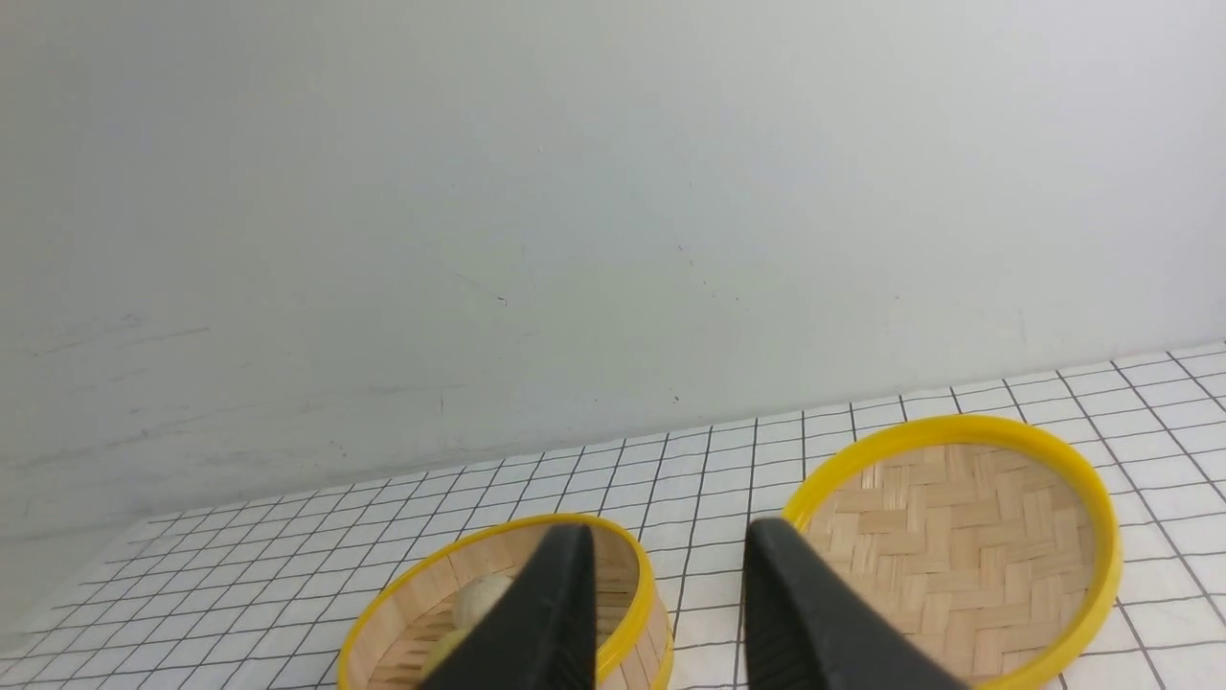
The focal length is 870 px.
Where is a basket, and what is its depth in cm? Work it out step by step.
Location: (955, 514)
Endpoints: (871, 436), (1092, 636)
Size in pixels = √((1092 − 871)² + (636 − 436)²) = 298 px
Real size ≈ 20.4 cm
Depth = focal length × real size ÷ size in pixels = 870 × 20.4 ÷ 298 = 59.6 cm
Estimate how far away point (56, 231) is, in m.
0.980
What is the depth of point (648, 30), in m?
0.753
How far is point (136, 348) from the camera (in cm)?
103.2
